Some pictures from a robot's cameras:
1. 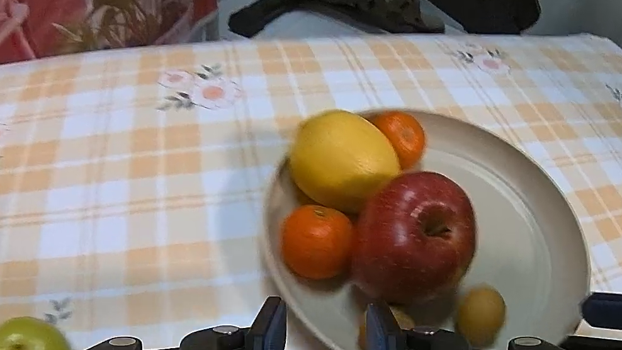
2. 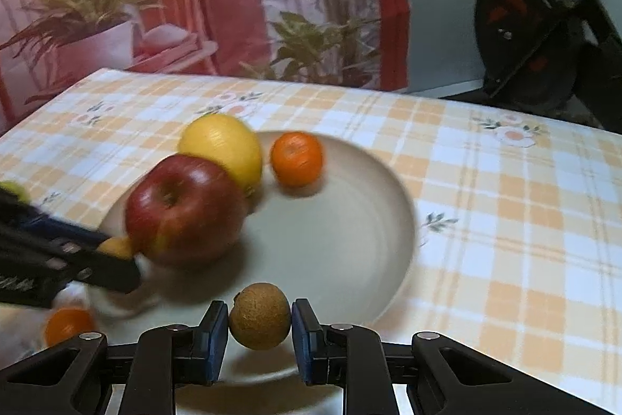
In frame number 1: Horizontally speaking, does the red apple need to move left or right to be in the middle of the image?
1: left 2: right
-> 1
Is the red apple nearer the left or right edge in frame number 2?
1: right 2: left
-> 2
